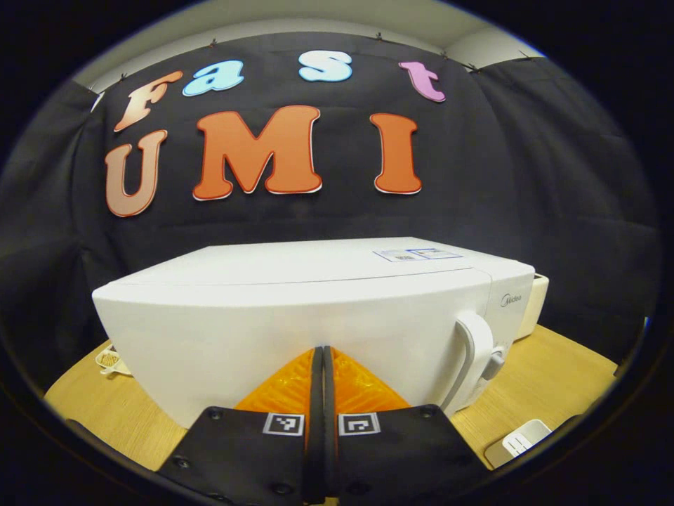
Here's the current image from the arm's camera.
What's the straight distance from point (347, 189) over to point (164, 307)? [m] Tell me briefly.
0.576 meters
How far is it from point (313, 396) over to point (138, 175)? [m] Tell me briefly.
Somewhere around 0.842 meters.
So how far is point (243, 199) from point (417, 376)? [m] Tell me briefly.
They're about 0.595 meters apart.
